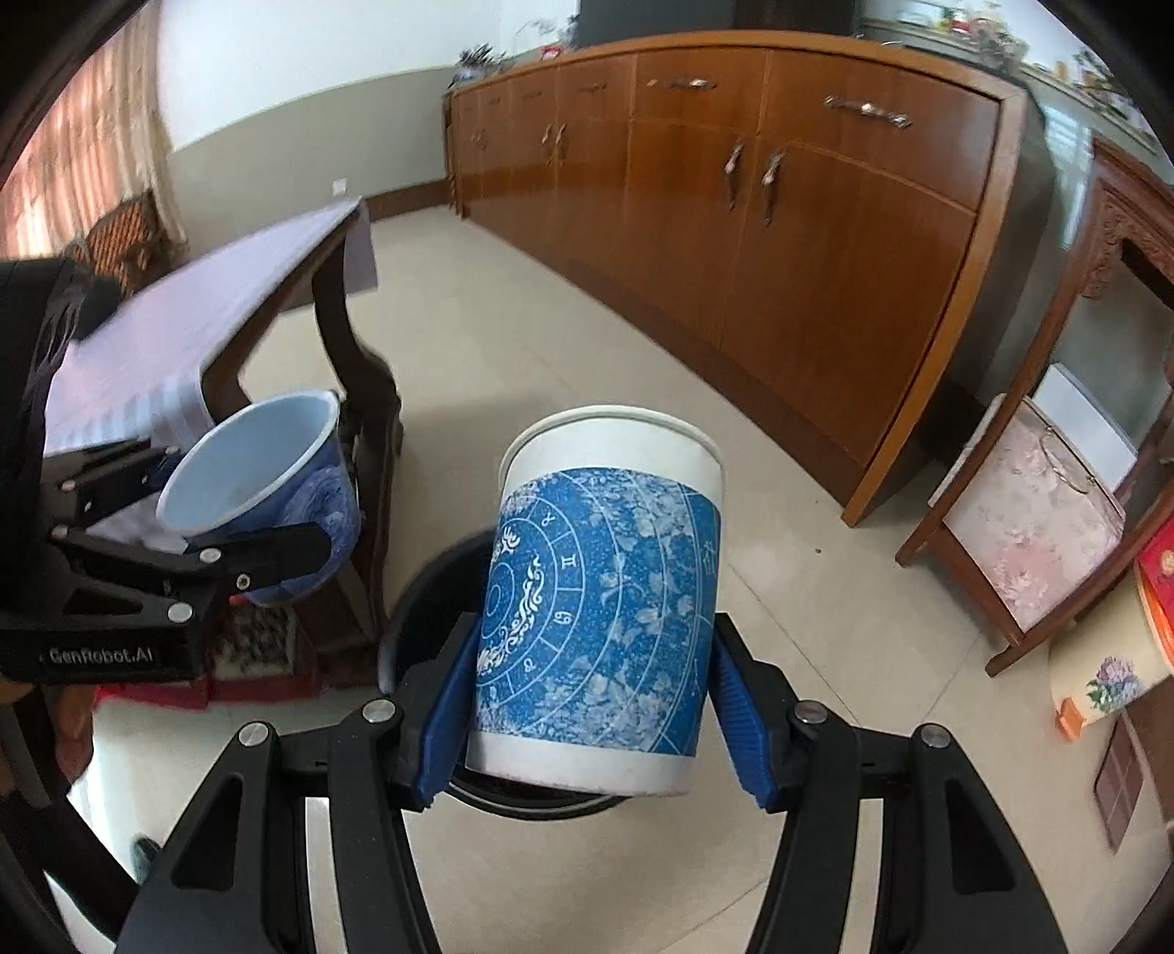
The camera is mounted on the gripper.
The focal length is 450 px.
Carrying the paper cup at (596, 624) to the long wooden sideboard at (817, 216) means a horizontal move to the right in the frame.
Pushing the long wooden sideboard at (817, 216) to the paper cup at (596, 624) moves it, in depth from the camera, closer
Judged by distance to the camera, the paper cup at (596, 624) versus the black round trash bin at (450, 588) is closer.
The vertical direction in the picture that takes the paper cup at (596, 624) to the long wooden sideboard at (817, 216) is up.
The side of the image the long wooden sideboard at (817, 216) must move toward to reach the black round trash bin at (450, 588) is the left.
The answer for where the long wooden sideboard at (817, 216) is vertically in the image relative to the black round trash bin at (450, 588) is up.
